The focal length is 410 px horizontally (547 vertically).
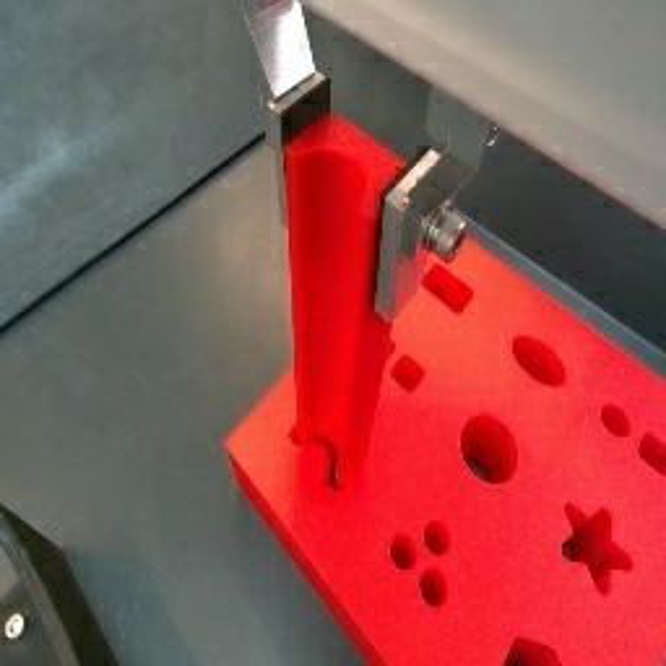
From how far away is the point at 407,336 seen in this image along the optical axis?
288 mm

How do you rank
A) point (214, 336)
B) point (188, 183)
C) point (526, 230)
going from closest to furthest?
1. point (214, 336)
2. point (526, 230)
3. point (188, 183)

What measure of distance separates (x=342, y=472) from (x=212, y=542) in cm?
11.0

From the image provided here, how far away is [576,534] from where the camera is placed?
24.8 cm

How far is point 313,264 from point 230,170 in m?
0.349

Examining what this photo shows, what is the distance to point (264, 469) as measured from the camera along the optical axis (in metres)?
0.243

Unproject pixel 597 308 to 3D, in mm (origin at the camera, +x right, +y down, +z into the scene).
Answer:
(245, -17, 363)

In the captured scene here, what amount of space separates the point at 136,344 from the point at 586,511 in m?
0.339

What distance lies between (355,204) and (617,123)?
2.90 inches

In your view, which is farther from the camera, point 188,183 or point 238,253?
point 188,183

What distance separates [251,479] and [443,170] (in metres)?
0.183

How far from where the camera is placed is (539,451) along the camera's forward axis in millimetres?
248

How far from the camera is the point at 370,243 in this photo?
111 mm

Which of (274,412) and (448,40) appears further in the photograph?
(274,412)

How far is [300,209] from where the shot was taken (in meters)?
0.134

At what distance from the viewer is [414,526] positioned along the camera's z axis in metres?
0.227

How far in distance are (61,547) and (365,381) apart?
0.240 metres

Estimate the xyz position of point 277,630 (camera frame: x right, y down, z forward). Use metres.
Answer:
(-0.030, 0.137, 0.247)

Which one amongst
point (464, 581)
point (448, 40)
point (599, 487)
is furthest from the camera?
point (599, 487)

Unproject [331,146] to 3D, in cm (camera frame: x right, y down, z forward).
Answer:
(0.2, -4.3, 12.4)

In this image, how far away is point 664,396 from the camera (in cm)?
26.6

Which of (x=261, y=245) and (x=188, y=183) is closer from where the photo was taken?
(x=261, y=245)

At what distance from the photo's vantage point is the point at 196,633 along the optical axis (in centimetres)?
24.6
